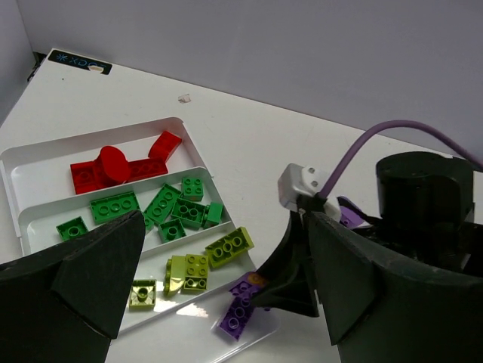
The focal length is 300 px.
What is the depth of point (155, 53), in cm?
58.0
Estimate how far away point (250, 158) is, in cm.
57.0
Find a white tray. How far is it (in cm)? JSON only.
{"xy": [44, 202], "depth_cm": 41.2}
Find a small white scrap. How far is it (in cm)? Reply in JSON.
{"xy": [183, 98], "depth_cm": 60.2}
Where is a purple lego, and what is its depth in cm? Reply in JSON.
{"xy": [240, 310], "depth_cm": 39.5}
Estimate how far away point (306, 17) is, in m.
0.512
